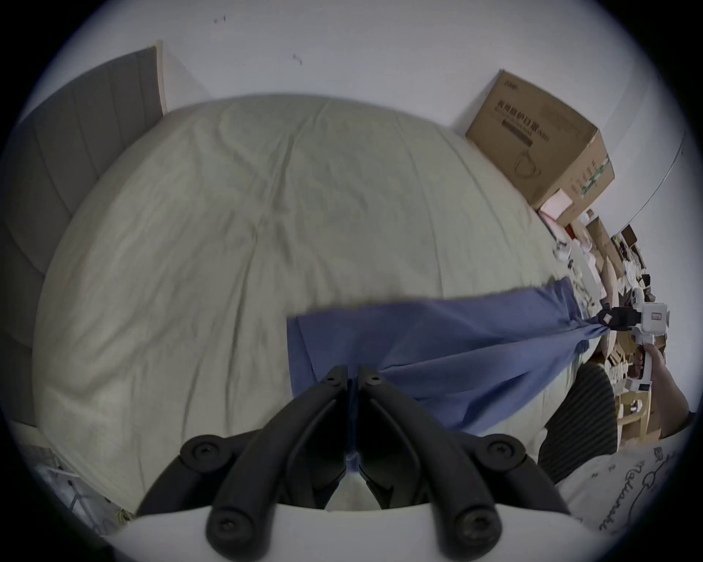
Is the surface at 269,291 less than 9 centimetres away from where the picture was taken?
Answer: No
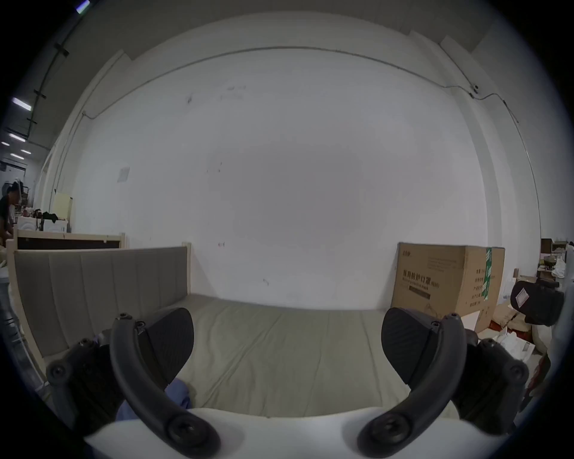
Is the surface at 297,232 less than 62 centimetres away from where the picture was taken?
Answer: No
